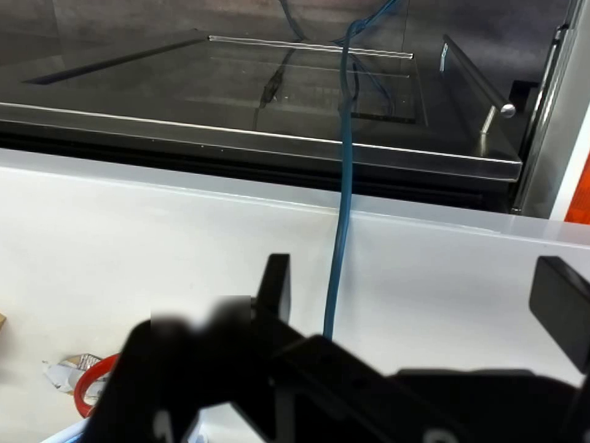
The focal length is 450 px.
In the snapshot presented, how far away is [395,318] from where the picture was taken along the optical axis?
0.41 meters

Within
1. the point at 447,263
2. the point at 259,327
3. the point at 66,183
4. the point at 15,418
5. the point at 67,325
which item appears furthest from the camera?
the point at 15,418

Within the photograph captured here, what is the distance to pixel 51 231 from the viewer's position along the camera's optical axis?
0.44m

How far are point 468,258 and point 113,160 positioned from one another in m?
0.36

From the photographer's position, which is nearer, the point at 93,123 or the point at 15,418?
the point at 93,123

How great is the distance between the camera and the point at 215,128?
43.3cm

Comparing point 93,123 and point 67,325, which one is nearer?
point 93,123

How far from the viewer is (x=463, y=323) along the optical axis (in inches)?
15.56

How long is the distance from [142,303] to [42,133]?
0.644 ft

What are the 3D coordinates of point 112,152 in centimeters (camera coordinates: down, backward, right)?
(-7.0, -47.6, -18.6)

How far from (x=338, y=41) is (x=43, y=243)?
528mm

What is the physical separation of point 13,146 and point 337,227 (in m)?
0.36

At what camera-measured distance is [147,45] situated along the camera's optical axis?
0.79 metres

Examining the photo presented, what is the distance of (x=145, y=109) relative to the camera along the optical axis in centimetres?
47.5

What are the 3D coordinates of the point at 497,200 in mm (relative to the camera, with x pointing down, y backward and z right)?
(-19, -411, 190)

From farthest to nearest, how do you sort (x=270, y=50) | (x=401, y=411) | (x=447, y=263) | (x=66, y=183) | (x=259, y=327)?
(x=270, y=50) → (x=66, y=183) → (x=447, y=263) → (x=259, y=327) → (x=401, y=411)

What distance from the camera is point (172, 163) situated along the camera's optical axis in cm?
46.4

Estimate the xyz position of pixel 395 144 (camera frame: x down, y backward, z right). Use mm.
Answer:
(-70, -405, 92)

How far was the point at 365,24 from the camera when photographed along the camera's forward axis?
2.287 feet

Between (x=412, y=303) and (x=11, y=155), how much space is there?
390 millimetres

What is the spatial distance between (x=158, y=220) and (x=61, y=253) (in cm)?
11.8

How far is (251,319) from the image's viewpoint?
114mm
